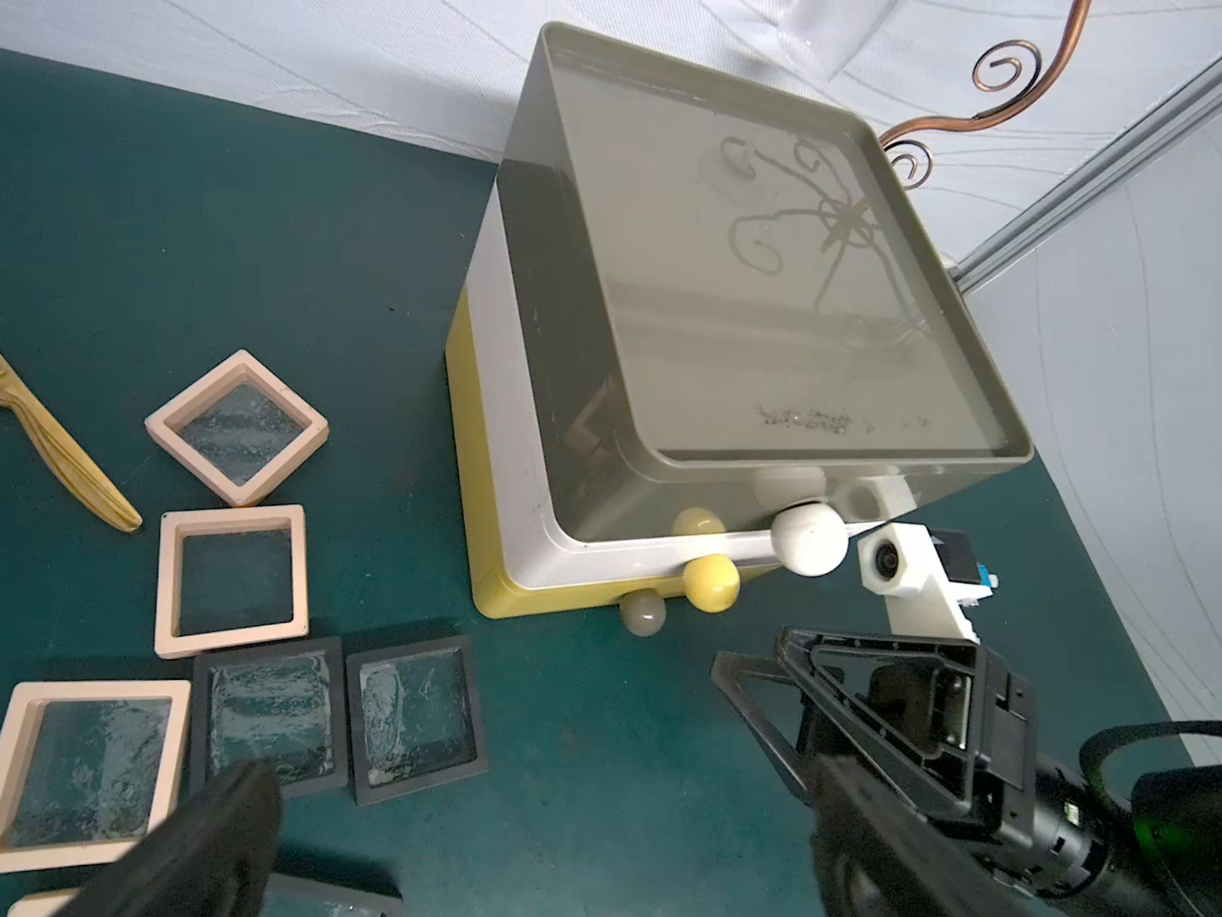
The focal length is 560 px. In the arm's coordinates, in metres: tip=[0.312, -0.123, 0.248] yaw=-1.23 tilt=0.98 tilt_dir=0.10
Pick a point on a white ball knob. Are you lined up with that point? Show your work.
White ball knob: at (808, 528)
Spot straight below the gripper: (401, 788)
Offset right in the picture ≈ 0.125 m
Offset up in the picture ≈ 0.083 m
Picture right, in the arm's axes = (cos(yaw), sin(yaw)) = (cos(-1.23), sin(-1.23)) = (0.334, -0.942)
Picture up, in the arm's axes = (-sin(yaw), cos(yaw)) = (0.942, 0.334)
Move = offset right · picture right + offset up · picture up = 0.125 · (0.334, -0.942) + 0.083 · (0.942, 0.334) = (0.120, -0.090) m
Target = tip + move = (0.312, -0.123) + (0.120, -0.090) = (0.432, -0.213) m
Length of the move = √(0.120² + (-0.090)²) = 0.150 m
Lined up (within 0.02 m)? 0.150 ≥ 0.02, so no
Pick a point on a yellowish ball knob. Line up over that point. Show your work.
Yellowish ball knob: at (709, 572)
Spot straight below the gripper: (401, 788)
Offset right in the picture ≈ 0.126 m
Offset up in the picture ≈ 0.088 m
Picture right, in the arm's axes = (cos(yaw), sin(yaw)) = (cos(-1.23), sin(-1.23)) = (0.334, -0.942)
Picture up, in the arm's axes = (-sin(yaw), cos(yaw)) = (0.942, 0.334)
Move = offset right · picture right + offset up · picture up = 0.126 · (0.334, -0.942) + 0.088 · (0.942, 0.334) = (0.125, -0.089) m
Target = tip + move = (0.312, -0.123) + (0.125, -0.089) = (0.437, -0.212) m
Length of the move = √(0.125² + (-0.089)²) = 0.153 m
Already lined up (within 0.02 m)? 0.153 ≥ 0.02, so no
